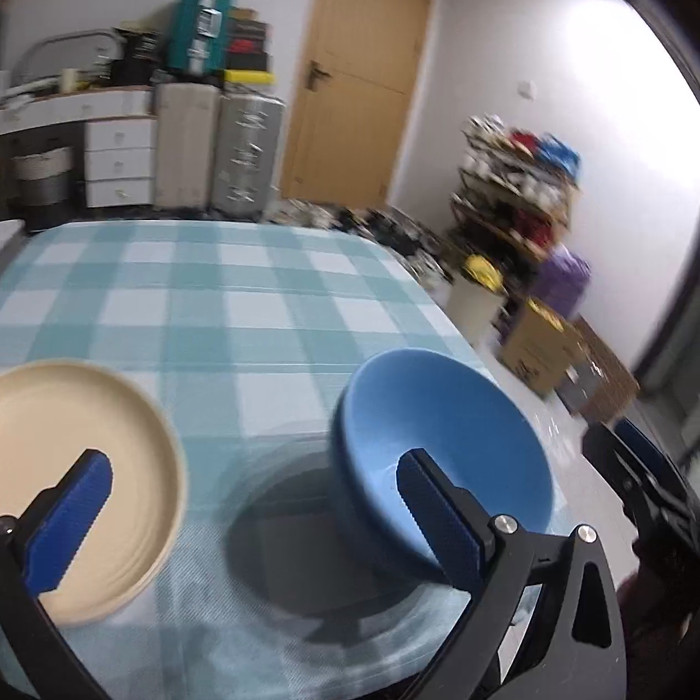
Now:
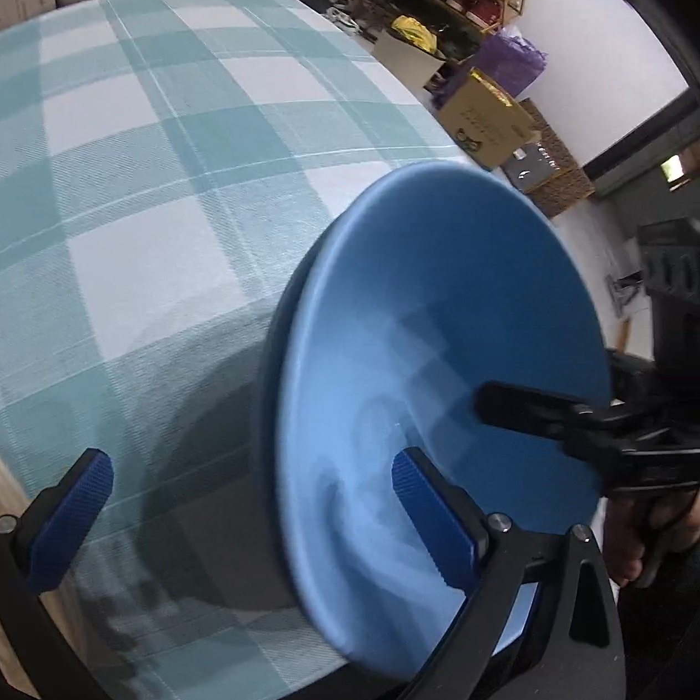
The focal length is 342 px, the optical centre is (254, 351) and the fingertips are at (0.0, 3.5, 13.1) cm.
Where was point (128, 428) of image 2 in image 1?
[247, 470]
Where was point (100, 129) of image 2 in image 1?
[258, 322]
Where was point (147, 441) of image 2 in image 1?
[255, 480]
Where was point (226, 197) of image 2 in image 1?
[327, 378]
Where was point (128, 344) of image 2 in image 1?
[259, 431]
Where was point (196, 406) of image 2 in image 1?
[290, 470]
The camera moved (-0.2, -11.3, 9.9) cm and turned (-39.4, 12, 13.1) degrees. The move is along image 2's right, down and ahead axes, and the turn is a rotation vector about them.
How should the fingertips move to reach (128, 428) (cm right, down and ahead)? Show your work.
Same point in image 1: (247, 470)
Lens distortion: small
Without the rotation = (247, 470) rotated by (39.4, -12, -13.1) degrees = (171, 234)
Shift in y = 234 - 428 = -194 px
Pixels from centre = 234 - 351 = -117 px
Depth = (focal length * move down - pixels from centre * move ahead) / shift = (342 * (-11.3) - (-117) * 9.9) / (-194) = (-3864.6 - (-1158.3)) / (-194) = -2706.3 / (-194) = 14.0 cm
Right of the camera ~ -5.5 cm
Down from the camera ~ 3.3 cm
From the fingertips = (right, down, depth) - fingertips = (-5.5, 3.3, 14.0) - (0.0, 3.5, 13.1) = (-5.5, -0.2, 0.9) cm
Between the fingers? no
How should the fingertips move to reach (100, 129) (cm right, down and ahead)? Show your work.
Same point in image 1: (258, 322)
Lens distortion: too large to triangulate
Depth by eye ~ 16.9 cm
Right of the camera ~ -9.9 cm
Down from the camera ~ -14.3 cm
From the fingertips = (right, down, depth) - fingertips = (-9.9, -14.3, 16.9) - (0.0, 3.5, 13.1) = (-9.9, -17.8, 3.8) cm
Between the fingers? no
